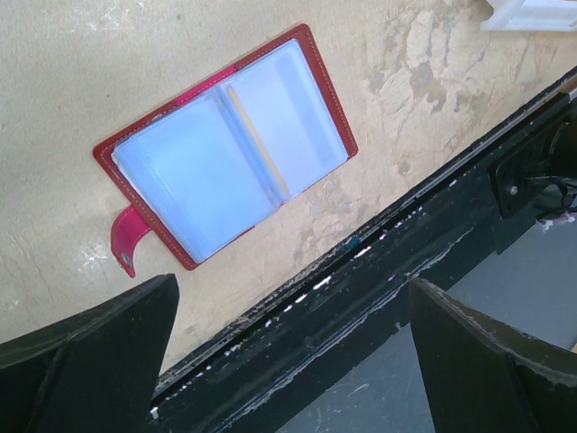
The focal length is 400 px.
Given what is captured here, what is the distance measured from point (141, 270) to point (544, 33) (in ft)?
1.362

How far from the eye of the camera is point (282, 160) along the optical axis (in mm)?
283

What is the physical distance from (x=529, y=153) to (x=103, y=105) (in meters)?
0.387

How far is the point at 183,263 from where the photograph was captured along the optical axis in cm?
28.3

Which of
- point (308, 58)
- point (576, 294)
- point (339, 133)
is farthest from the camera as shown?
point (576, 294)

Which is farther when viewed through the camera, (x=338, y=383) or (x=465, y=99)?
(x=338, y=383)

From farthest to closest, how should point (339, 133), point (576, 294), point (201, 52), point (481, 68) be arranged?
point (576, 294)
point (481, 68)
point (339, 133)
point (201, 52)

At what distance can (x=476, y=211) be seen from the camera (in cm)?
39.7

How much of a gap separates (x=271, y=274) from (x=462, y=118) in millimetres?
224

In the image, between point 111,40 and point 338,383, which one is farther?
point 338,383

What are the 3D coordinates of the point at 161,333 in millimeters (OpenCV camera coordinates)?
(-42, 39, 133)

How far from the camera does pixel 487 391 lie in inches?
3.14

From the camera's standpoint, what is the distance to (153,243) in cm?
27.3

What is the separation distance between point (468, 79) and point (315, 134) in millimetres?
163

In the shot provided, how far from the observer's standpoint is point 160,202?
259mm

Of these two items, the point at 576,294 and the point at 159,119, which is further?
the point at 576,294

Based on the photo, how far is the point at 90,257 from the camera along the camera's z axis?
0.848 feet

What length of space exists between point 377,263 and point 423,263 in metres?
0.057

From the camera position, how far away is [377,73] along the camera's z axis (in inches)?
11.88

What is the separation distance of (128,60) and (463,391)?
0.233 m

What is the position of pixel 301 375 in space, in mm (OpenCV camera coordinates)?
(12, 147, 364)

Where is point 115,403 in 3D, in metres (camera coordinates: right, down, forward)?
(-0.044, 0.048, 0.103)

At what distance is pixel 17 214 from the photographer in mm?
234
